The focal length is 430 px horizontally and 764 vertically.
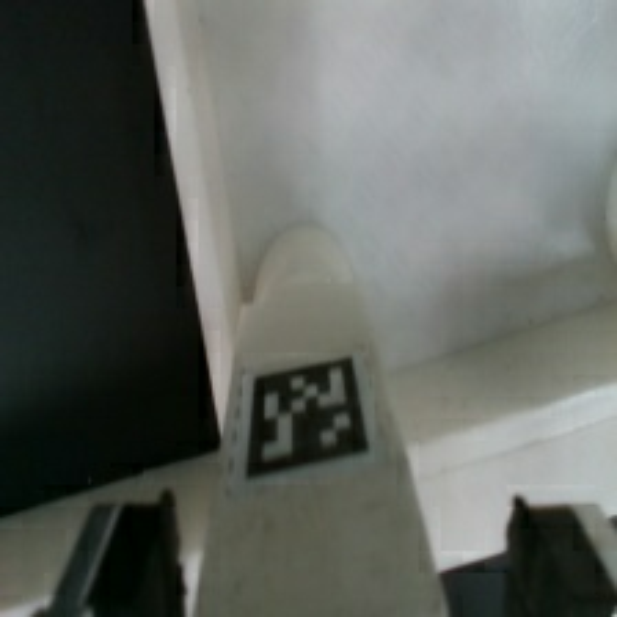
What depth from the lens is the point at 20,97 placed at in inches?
4.97

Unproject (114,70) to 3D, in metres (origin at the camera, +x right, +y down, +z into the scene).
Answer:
(-0.057, -0.038, 0.126)

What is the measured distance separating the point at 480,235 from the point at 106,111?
11.8 centimetres

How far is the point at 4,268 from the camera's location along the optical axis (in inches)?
5.39

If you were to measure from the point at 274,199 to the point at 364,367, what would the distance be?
0.189 ft

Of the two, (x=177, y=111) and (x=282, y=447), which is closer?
(x=282, y=447)

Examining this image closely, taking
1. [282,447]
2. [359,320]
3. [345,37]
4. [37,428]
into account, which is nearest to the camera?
[282,447]

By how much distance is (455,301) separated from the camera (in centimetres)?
14.7

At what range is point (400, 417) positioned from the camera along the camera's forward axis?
13.6 cm

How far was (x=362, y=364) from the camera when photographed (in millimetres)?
90

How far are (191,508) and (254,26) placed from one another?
0.284 ft

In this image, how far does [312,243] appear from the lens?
13.2cm

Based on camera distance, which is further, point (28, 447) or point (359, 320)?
point (28, 447)

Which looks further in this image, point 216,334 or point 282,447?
point 216,334

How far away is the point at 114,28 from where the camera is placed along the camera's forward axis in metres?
0.124

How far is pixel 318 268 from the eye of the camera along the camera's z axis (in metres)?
0.124

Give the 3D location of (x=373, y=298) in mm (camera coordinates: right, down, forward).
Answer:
(20, -1, 145)

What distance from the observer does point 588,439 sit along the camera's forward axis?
0.426ft

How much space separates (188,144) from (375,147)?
0.189ft

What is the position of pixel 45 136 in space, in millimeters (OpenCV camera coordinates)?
(-79, -28, 129)

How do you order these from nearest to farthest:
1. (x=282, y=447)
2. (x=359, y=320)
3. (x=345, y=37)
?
(x=282, y=447) < (x=359, y=320) < (x=345, y=37)

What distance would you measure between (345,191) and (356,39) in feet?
0.084

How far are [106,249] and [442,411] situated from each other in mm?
108
